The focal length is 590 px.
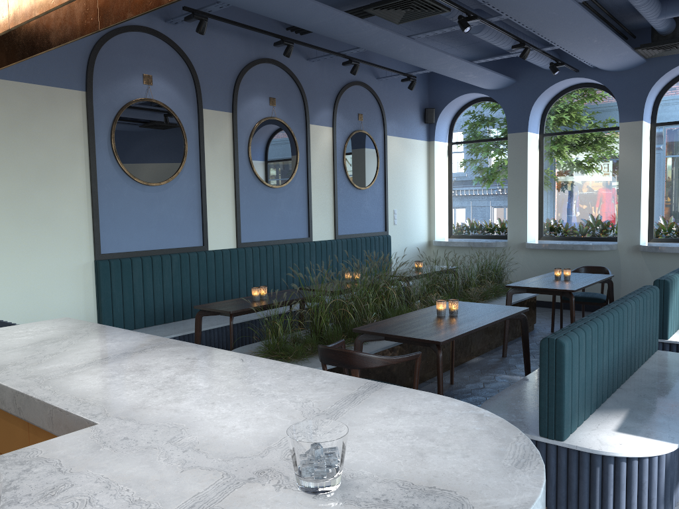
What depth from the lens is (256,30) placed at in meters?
6.15

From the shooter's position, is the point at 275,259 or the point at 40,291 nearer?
the point at 40,291

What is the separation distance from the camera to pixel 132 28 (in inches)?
221

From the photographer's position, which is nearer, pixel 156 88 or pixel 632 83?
pixel 156 88

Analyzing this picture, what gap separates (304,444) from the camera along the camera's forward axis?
99 centimetres

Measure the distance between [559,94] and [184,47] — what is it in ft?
19.1

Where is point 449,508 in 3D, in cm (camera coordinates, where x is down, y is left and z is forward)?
(42, -18, 96)

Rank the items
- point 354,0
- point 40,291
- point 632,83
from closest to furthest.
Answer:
point 40,291, point 354,0, point 632,83

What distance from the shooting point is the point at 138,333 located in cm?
238

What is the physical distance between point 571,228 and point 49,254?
735cm

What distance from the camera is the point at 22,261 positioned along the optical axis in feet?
16.2

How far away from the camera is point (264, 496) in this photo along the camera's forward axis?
1017 mm

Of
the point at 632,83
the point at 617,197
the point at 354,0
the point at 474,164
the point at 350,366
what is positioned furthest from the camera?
the point at 474,164

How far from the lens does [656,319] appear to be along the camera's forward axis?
174 inches

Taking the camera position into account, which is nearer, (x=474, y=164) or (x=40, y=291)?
(x=40, y=291)

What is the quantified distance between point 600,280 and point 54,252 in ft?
17.9

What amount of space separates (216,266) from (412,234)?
4175mm

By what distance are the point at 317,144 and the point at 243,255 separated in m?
1.98

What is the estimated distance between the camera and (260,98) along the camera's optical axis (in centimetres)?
698

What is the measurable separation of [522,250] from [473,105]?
8.81ft

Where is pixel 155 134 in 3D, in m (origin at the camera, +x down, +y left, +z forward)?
(-1.19, 1.84, 5.87)

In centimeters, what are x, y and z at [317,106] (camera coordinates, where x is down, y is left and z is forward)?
(-196, 29, 777)

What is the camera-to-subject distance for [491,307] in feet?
15.7
